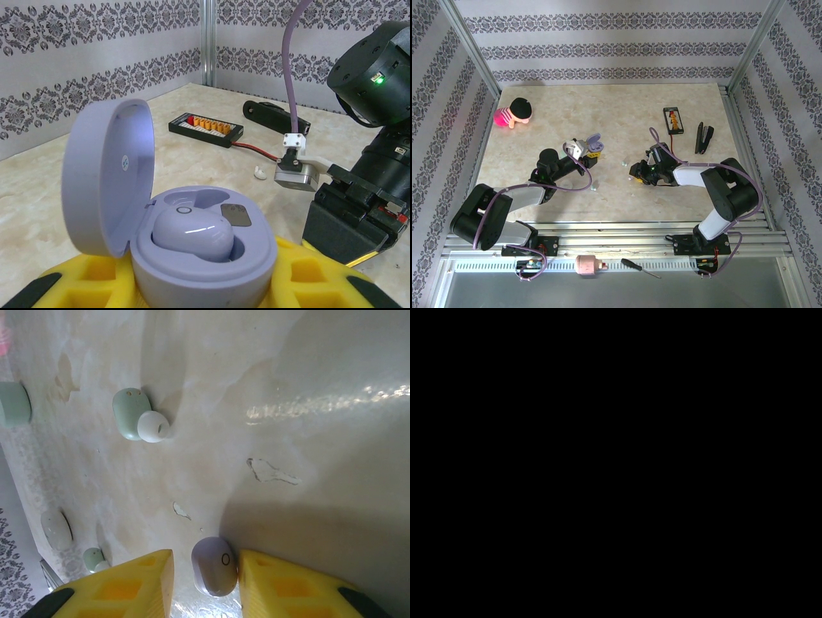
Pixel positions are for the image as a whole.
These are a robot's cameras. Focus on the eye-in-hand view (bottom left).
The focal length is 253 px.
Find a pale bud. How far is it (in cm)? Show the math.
Position in the image: (56, 530)
Edge pixels: (50, 511), (64, 550)
Size in pixels = √((64 − 50)² + (550 − 511)²) = 41 px
Real size ≈ 4.7 cm
Distance = focal length × real size / size in pixels = 253 × 4.7 / 41 = 29.0 cm
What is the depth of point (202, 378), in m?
0.083
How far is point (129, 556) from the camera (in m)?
0.176
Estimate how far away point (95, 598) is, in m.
0.061
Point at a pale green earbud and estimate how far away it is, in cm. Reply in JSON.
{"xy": [131, 412], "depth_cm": 9.8}
